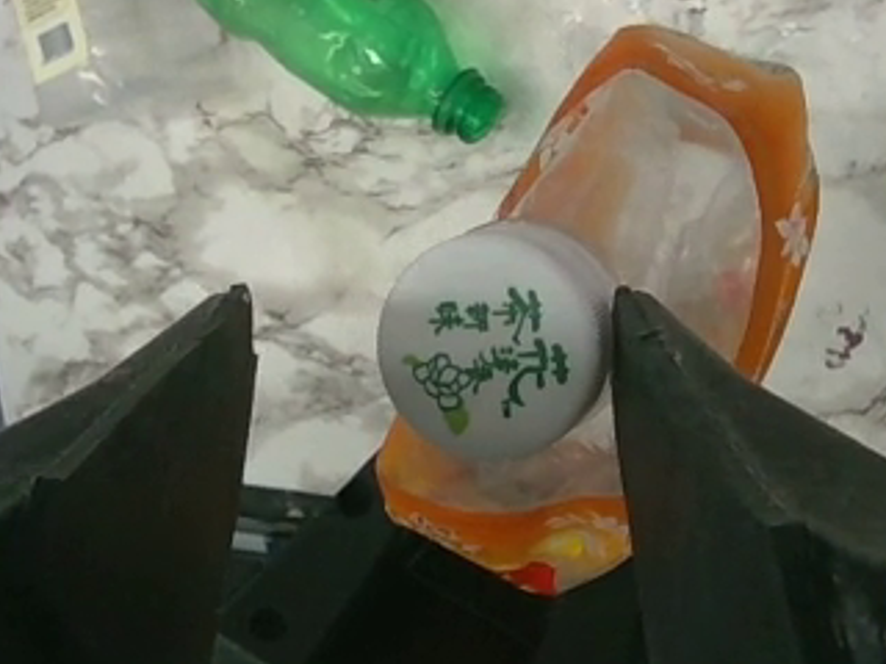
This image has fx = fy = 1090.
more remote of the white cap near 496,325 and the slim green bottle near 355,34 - The slim green bottle
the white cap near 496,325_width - 1.2 in
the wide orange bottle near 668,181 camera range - 7.2 in
